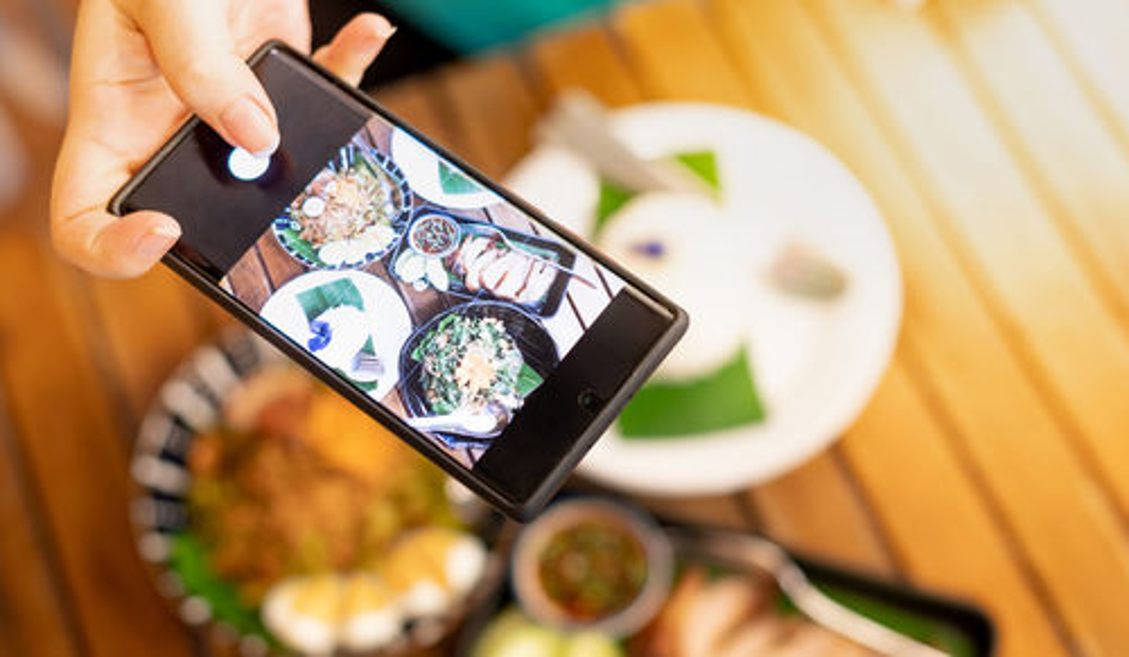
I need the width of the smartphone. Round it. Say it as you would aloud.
eight centimetres

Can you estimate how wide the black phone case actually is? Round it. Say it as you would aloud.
eight centimetres

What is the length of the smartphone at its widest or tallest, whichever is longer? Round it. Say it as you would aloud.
sixteen centimetres

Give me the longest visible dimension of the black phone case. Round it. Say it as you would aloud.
fifteen centimetres

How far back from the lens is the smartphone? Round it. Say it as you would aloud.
forty-six centimetres

